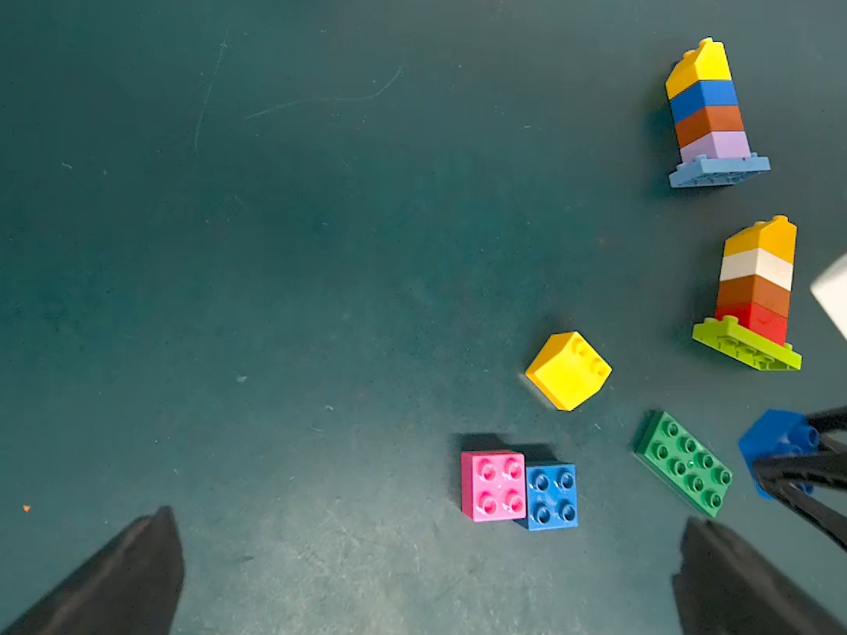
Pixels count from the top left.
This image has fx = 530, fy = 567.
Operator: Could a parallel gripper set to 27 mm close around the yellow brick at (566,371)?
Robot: No
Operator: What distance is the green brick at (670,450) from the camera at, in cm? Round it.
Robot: Approx. 33 cm
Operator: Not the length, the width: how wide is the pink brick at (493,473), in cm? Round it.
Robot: Approx. 4 cm
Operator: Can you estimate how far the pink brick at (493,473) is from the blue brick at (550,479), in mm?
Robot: Approx. 38 mm
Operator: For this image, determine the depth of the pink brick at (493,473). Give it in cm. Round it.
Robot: Approx. 29 cm
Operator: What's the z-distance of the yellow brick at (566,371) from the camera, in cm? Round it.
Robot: Approx. 31 cm
